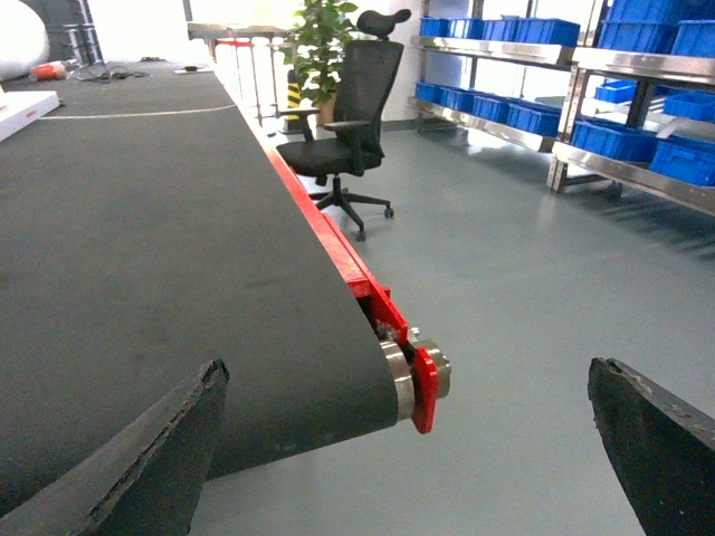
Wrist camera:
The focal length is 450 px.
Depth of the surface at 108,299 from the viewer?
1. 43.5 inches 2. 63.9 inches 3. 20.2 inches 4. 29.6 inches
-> 3.
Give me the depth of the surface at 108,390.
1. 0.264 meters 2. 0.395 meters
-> 2.
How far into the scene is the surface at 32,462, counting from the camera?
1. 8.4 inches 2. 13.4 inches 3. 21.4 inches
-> 2.
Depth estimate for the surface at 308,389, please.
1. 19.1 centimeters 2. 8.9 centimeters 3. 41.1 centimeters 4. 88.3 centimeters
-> 3.
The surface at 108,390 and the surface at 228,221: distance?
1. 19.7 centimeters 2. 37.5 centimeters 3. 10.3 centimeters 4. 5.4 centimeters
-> 2.
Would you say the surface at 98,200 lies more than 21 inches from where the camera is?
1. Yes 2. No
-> 1.
